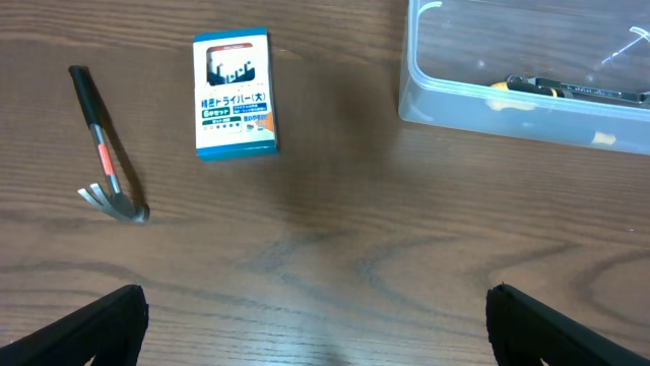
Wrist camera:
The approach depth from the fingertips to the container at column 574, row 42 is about 32.7 centimetres.
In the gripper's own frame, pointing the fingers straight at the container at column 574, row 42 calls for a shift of 27.6 centimetres to the right and 5.3 centimetres up.
